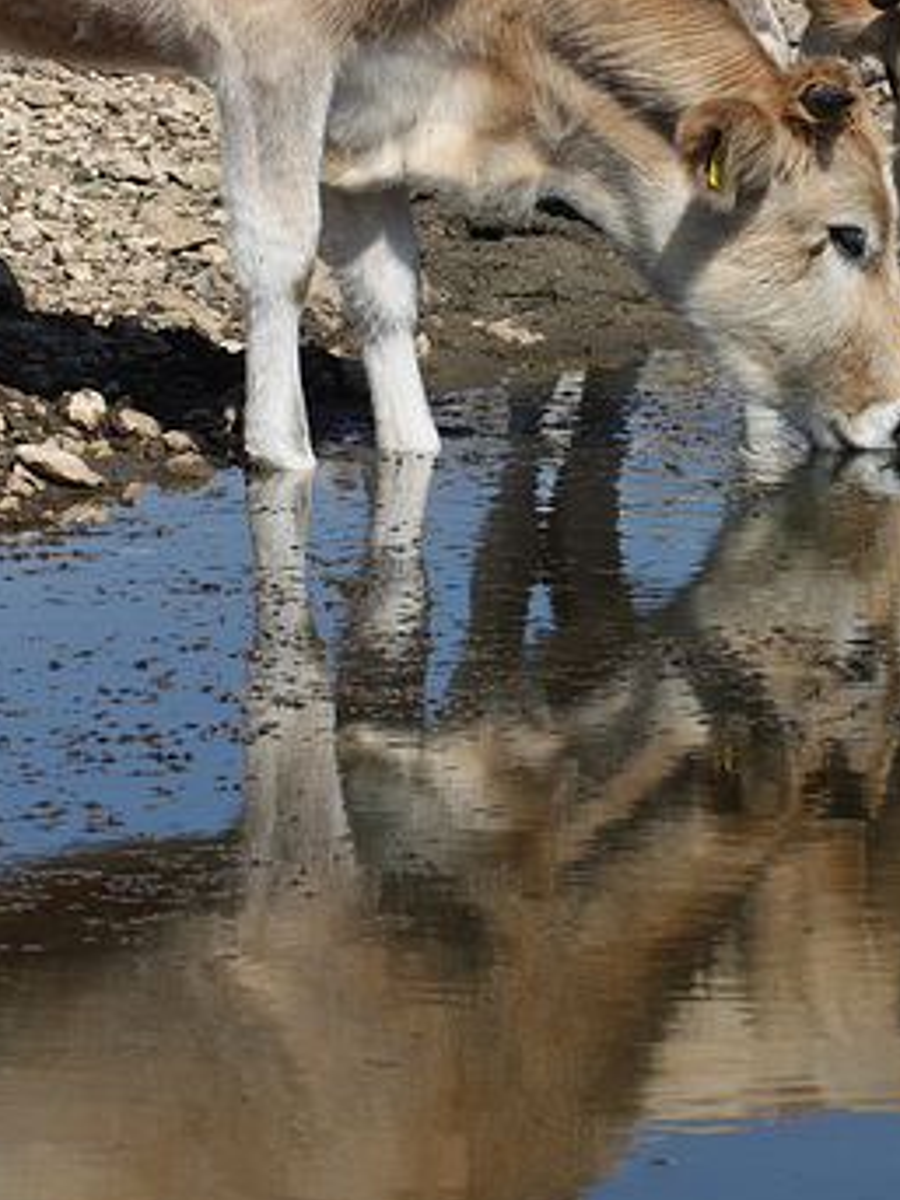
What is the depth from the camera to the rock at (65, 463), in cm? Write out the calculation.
Edge pixels: (15, 446), (102, 486)
Physical size across the line of sight ≈ 25.2 cm
Size in the image = √((102 − 15)² + (486 − 446)²) = 96 px
Focal length ≈ 3460 px
Depth = focal length × physical size ÷ size in the image = 3460 × 25.2 ÷ 96 = 908.2 cm
